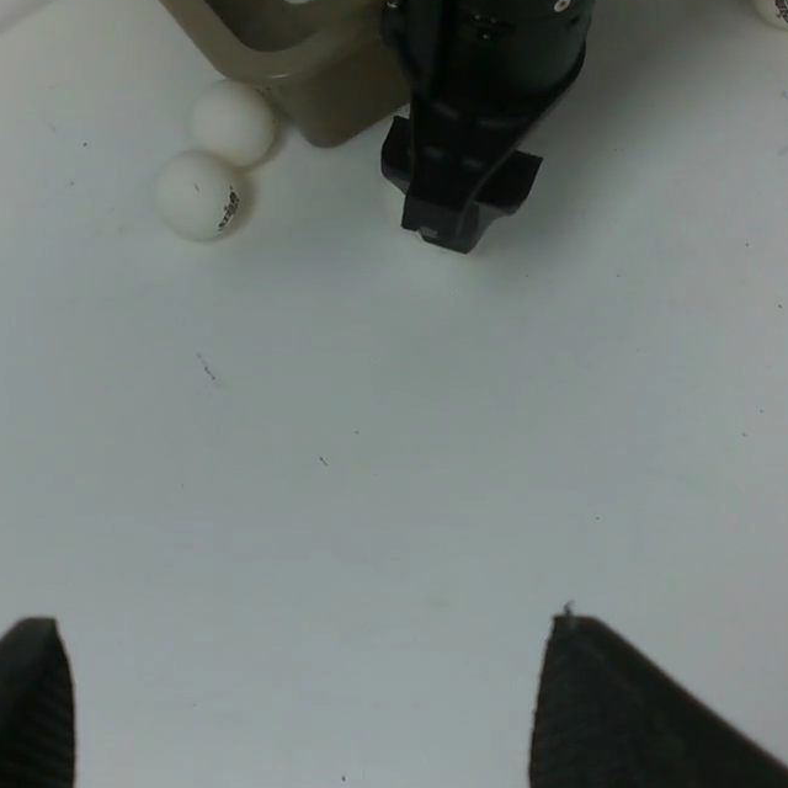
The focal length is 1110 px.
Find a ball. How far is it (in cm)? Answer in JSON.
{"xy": [230, 117], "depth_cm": 50.0}
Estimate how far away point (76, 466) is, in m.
0.481
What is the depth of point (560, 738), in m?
0.107
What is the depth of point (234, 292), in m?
0.502
